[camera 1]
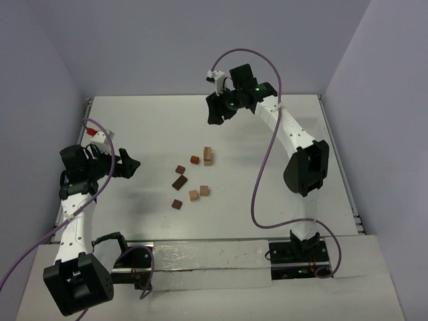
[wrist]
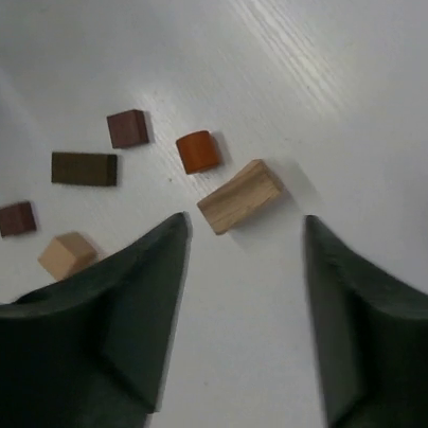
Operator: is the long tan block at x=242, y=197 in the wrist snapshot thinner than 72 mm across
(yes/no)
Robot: yes
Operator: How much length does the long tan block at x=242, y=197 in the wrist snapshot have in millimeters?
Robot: 63 mm
